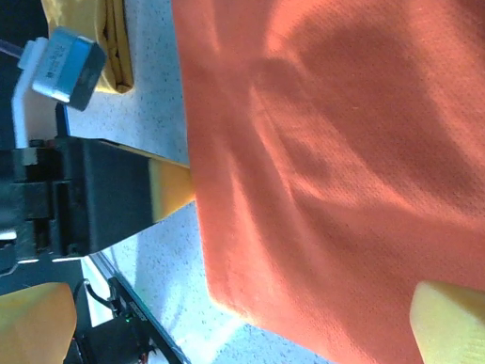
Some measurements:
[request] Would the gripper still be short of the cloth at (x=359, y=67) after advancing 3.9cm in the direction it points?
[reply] yes
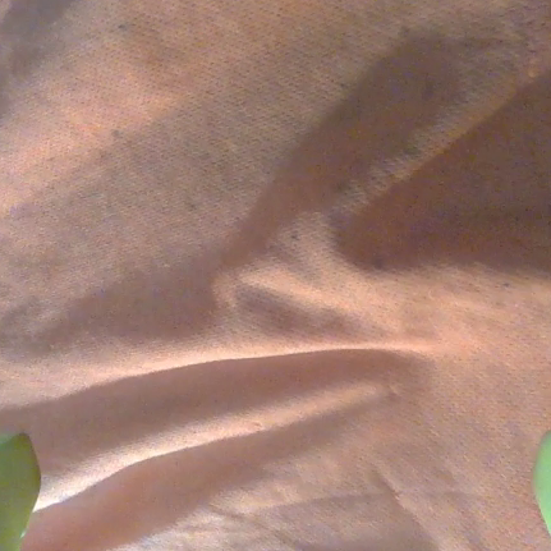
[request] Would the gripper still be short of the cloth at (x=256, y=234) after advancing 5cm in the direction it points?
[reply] yes
